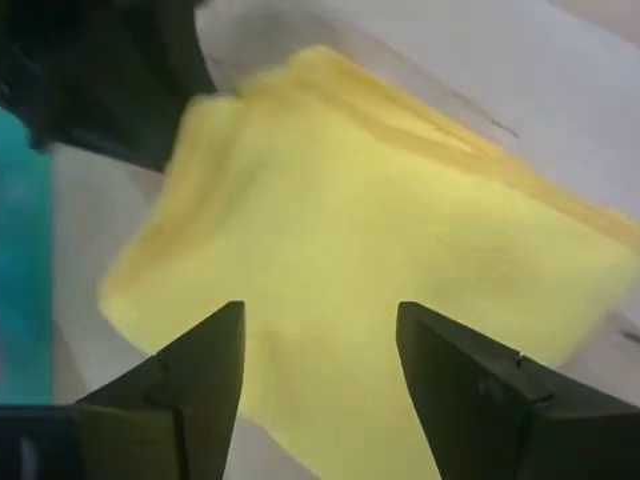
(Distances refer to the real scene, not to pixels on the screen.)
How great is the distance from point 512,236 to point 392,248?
0.130 feet

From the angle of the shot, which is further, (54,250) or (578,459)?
(54,250)

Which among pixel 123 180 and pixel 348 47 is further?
pixel 123 180

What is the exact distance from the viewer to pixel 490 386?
6.9 cm

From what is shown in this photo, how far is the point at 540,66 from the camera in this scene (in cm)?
16.9

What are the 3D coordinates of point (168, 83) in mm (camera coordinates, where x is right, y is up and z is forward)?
(-49, 51, 136)

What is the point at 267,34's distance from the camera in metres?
0.22

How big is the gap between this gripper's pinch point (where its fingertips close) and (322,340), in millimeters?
57

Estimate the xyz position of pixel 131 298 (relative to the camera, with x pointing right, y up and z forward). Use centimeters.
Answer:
(-8.4, -2.6, 18.4)

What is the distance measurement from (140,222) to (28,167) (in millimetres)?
99

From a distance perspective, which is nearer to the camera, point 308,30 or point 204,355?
point 204,355

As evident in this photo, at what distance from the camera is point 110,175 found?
23.6cm

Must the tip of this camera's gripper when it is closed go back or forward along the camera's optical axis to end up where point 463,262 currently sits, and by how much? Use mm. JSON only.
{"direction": "forward", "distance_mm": 44}

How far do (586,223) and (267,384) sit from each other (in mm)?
124

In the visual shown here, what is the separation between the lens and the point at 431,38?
0.19 m

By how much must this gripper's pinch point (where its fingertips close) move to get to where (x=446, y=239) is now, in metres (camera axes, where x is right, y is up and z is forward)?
(0.043, 0.019, 0.047)

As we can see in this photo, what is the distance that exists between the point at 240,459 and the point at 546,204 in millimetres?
153

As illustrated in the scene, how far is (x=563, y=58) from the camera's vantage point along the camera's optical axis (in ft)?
0.55

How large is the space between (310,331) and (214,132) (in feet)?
0.27

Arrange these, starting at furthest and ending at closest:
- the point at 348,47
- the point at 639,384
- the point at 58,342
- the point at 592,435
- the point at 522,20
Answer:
the point at 58,342
the point at 348,47
the point at 522,20
the point at 639,384
the point at 592,435

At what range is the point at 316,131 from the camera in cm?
17.4

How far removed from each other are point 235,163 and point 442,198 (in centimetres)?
7.8

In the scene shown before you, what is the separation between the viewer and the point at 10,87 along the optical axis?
0.12 m

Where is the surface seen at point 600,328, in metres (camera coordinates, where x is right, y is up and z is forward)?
(0.089, -0.028, 0.146)

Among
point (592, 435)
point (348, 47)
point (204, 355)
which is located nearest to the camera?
point (592, 435)

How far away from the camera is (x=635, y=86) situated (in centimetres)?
15.7

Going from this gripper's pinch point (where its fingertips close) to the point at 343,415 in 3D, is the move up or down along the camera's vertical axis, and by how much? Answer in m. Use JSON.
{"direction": "down", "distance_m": 0.044}
